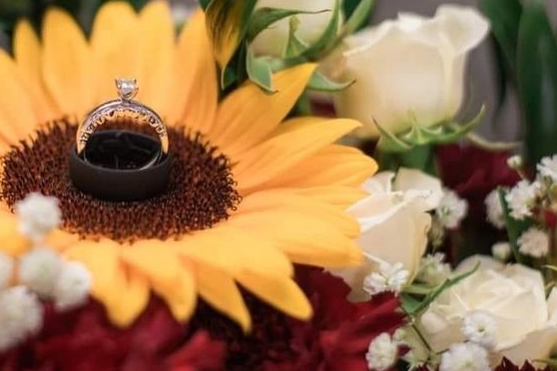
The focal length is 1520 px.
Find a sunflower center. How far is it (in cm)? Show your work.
Location: (124, 219)
Endpoints: (0, 176), (240, 199)
Span in pixels = √((240 − 0)² + (199 − 176)²) = 241 px
True span ≈ 5.3 cm
Depth = focal length × true span ÷ span in pixels = 1520 × 5.3 ÷ 241 = 33.4 cm
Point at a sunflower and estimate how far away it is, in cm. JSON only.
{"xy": [155, 240], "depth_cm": 31.4}
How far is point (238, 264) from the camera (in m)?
0.299
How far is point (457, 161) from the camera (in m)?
0.393
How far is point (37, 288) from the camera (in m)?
0.290
